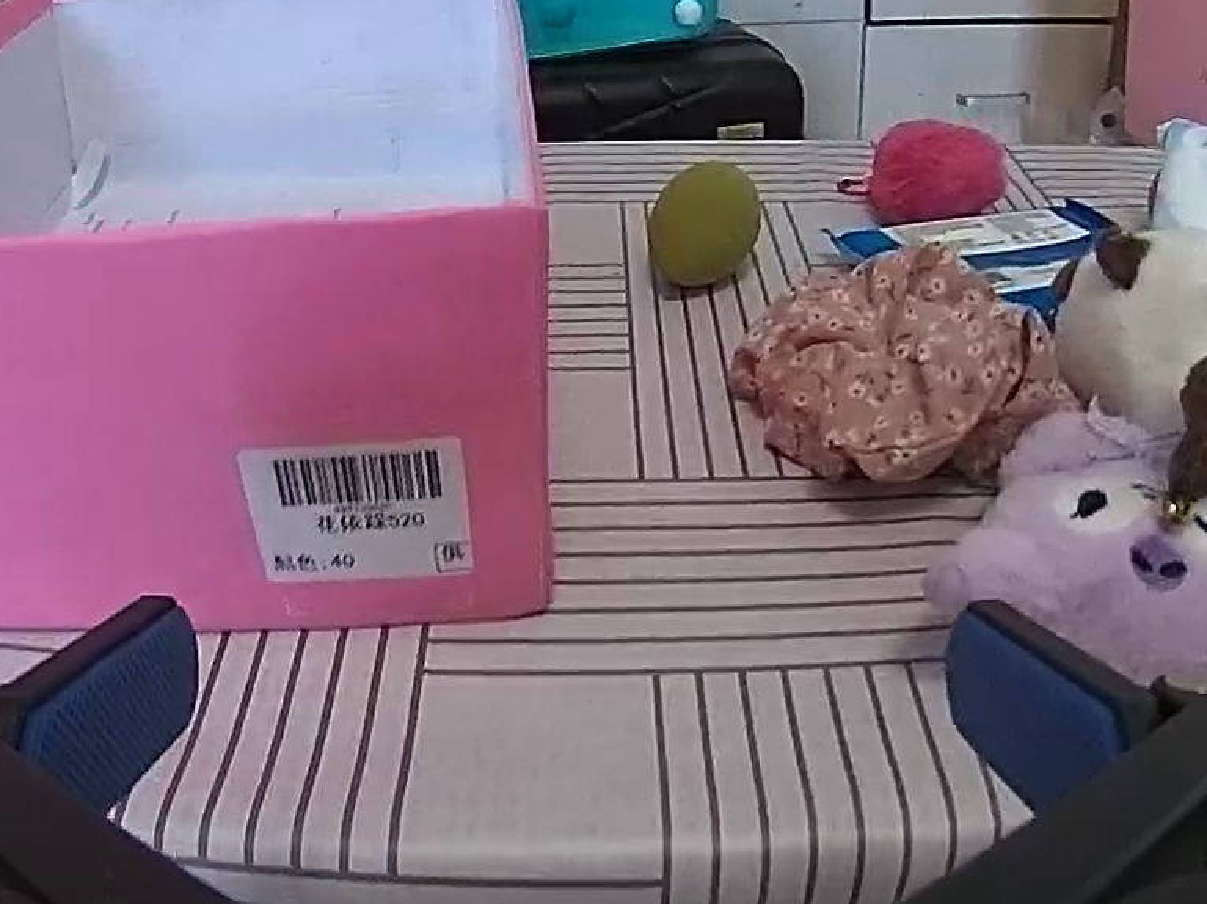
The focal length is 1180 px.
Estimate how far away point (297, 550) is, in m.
0.267
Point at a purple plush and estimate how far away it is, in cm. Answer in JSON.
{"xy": [1082, 548], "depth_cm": 24.3}
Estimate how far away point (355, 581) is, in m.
0.273
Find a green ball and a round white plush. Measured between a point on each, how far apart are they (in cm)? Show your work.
Green ball: pixel (707, 222), depth ≈ 42.5 cm
Round white plush: pixel (1195, 300), depth ≈ 29.2 cm
Offset across the image ≈ 12.7 cm
Depth offset = 42.5 − 29.2 = 13.3 cm
Total distance = √(offset across the image² + depth offset²) = √(12.7² + 13.3²) = 18.4 cm
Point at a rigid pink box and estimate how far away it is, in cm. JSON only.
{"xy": [165, 286], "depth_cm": 22.9}
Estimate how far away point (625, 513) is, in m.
0.323
